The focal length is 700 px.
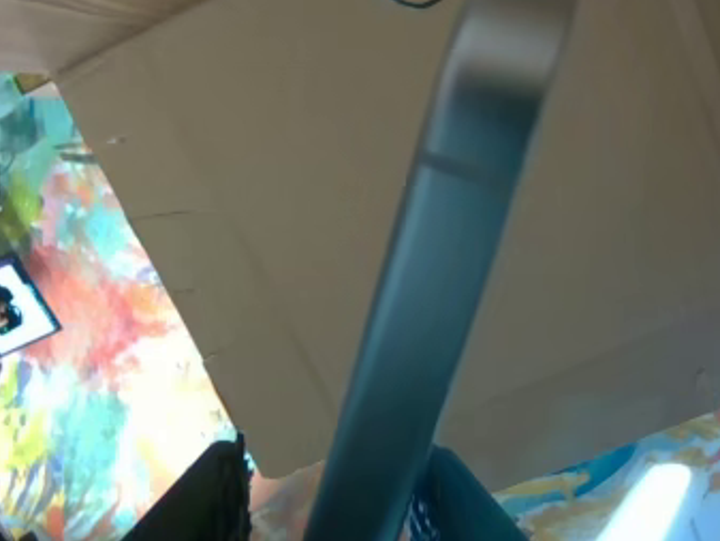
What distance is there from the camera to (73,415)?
256.8 cm

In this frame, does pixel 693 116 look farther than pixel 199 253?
No

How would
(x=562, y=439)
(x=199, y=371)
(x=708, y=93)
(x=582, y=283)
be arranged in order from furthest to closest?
(x=199, y=371)
(x=562, y=439)
(x=582, y=283)
(x=708, y=93)

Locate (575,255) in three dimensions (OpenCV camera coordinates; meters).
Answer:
(0.283, -0.021, 0.920)

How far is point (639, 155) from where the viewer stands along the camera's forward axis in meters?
0.87

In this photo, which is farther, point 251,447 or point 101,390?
point 101,390

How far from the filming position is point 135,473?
2.63m

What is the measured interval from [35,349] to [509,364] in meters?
2.06

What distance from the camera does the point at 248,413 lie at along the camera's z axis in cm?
101.7

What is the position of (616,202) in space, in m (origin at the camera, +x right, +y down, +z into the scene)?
(0.328, -0.088, 0.894)

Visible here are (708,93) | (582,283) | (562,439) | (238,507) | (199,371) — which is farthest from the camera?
(199,371)

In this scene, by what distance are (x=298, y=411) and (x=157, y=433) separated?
5.784ft

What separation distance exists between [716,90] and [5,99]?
217.6cm

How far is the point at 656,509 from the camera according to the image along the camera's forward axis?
9.761 ft

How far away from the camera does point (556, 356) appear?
96.4 cm

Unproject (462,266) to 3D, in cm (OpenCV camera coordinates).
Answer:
(1.0, 0.0, 6.9)

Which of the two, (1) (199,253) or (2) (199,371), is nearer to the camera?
(1) (199,253)

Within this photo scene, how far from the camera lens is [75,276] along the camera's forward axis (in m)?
2.43

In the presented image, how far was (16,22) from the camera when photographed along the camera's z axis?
2.043 feet

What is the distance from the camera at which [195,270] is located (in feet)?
3.15

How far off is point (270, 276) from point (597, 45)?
0.51 meters

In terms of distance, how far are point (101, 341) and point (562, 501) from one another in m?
2.00

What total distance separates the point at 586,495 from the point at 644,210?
244.3cm
